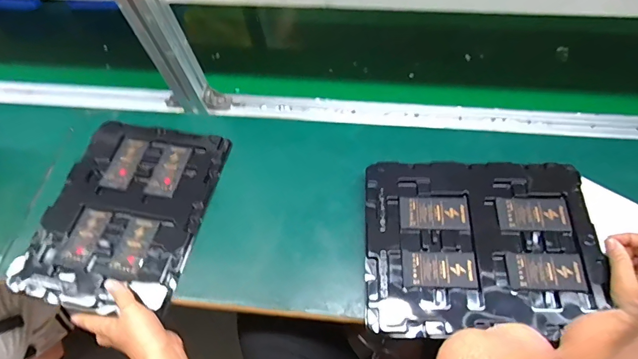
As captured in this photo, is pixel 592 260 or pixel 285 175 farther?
pixel 285 175

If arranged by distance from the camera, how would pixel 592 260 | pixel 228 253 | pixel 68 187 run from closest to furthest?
pixel 592 260 < pixel 228 253 < pixel 68 187

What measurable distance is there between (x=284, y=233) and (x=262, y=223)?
1.41 inches

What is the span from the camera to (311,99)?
652 mm

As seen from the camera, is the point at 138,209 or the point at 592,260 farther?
the point at 138,209

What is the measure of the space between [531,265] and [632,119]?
312 mm

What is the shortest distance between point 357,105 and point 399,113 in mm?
70

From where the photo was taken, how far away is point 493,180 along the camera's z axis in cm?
50.5

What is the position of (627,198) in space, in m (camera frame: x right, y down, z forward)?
(0.414, 0.026, 0.506)

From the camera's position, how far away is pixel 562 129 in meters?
0.576

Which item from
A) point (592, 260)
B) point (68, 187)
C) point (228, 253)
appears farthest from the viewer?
point (68, 187)

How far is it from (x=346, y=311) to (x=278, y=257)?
11.5cm

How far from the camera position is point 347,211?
535mm

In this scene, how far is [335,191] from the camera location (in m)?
0.549

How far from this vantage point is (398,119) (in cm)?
62.1

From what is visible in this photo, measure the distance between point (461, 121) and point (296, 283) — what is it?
1.157ft

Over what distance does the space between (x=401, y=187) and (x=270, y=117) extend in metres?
0.252

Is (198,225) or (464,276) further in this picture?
(198,225)

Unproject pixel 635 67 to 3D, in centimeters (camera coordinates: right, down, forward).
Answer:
(59.3, -21.0, 71.1)

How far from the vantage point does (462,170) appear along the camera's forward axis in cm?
51.1

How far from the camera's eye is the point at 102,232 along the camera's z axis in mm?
554

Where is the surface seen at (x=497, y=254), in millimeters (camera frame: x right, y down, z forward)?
(214, 90, 457)

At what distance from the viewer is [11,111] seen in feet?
2.272
